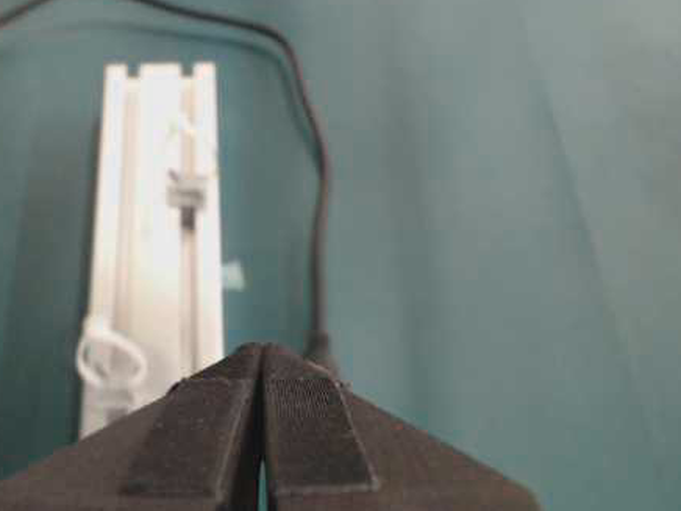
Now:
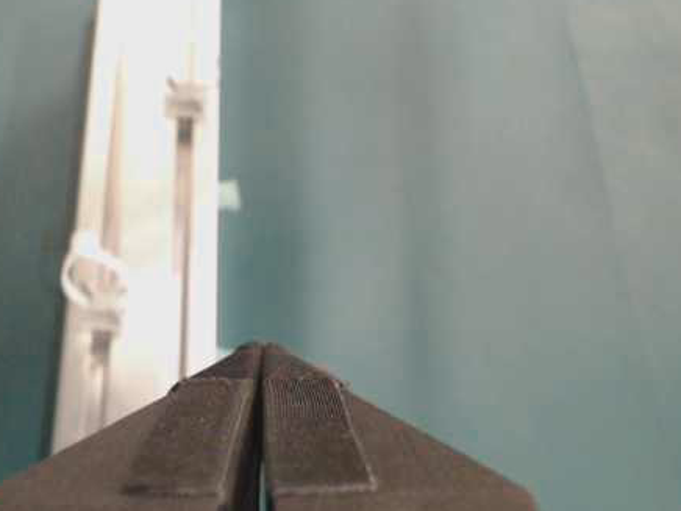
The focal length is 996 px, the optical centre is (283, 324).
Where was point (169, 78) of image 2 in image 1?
[170, 171]
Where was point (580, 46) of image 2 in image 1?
[560, 118]
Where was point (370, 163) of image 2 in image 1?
[366, 239]
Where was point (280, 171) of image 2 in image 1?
[280, 251]
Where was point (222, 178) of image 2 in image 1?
[225, 261]
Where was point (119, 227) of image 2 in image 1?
[130, 312]
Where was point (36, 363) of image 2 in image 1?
[56, 444]
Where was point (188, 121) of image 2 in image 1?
[190, 209]
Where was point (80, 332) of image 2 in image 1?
[96, 411]
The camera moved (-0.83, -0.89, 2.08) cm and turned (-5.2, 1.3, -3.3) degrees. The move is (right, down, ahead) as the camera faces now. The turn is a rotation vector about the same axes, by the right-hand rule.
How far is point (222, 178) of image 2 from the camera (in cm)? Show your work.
Match in image 1: (225, 261)
Lens distortion: small
Corrected for the turn = (225, 261) rotated by (5.2, -1.3, 3.3) degrees = (208, 165)
Shift in x = 208 - 222 = -14 px
Pixels from centre = 208 - 283 = -75 px
Depth = (focal length * move right - pixels from centre * move ahead) / shift = (996 * (-0.83) - (-75) * 2.08) / (-14) = (-826.68 - (-156)) / (-14) = -670.68 / (-14) = 47.9 cm
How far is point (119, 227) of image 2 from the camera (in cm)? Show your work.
Match in image 1: (130, 312)
Lens distortion: small
Corrected for the turn = (130, 312) rotated by (5.2, -1.3, 3.3) degrees = (109, 212)
Shift in y = 212 - 227 = -15 px
Pixels from centre = 212 - 324 = -112 px
Depth = (focal length * move down - pixels from centre * move ahead) / shift = (996 * (-0.89) - (-112) * 2.08) / (-15) = (-886.44 - (-232.96)) / (-15) = -653.48 / (-15) = 43.6 cm
